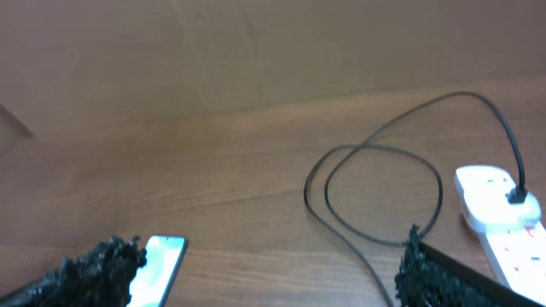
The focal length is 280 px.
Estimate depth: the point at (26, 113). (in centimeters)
84.0

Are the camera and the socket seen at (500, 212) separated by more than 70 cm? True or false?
false

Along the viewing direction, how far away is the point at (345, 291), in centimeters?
34.6

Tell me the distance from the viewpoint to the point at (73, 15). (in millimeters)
600

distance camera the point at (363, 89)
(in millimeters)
615

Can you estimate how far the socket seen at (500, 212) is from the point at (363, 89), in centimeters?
37.2

